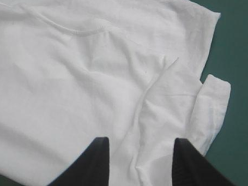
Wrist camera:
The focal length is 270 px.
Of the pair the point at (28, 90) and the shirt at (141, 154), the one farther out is the point at (28, 90).
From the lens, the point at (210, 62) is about 373 millimetres away.
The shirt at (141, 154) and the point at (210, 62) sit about 160 millimetres from each other.
